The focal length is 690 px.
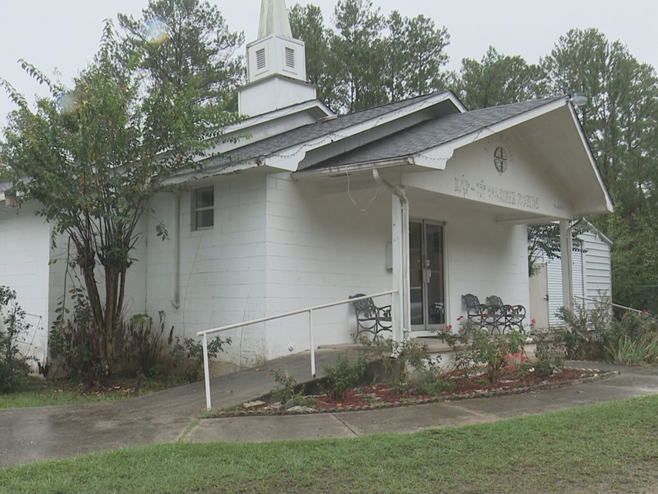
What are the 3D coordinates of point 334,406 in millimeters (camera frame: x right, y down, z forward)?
(57, 1747, 7601)

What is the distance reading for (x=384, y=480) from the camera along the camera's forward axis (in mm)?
5030

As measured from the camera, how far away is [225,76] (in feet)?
93.5

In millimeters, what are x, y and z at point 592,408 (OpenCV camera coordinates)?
(2750, 1688, 7386)

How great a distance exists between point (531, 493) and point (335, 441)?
5.84 feet

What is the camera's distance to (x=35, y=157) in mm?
8910

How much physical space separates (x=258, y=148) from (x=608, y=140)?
916 inches

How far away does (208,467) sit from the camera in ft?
17.2

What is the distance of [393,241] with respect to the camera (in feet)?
30.9

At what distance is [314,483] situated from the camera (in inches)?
195

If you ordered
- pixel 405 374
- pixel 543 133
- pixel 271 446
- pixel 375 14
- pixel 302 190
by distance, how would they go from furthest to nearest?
pixel 375 14, pixel 543 133, pixel 302 190, pixel 405 374, pixel 271 446

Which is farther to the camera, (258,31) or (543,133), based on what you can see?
(258,31)

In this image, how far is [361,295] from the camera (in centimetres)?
1129

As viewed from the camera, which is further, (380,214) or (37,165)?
(380,214)

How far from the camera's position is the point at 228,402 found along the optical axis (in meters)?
7.71

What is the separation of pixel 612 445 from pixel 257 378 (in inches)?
173

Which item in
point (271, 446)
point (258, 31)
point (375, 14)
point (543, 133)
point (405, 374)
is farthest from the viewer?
point (375, 14)

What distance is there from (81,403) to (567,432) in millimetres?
5726

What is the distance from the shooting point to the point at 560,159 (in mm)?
13165

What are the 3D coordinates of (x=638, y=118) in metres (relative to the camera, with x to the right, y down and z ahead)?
(12.98, -5.40, 29.84)

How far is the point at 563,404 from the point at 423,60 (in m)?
23.0

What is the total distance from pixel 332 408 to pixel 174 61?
23.8 metres

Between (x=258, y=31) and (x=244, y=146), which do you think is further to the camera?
(x=258, y=31)
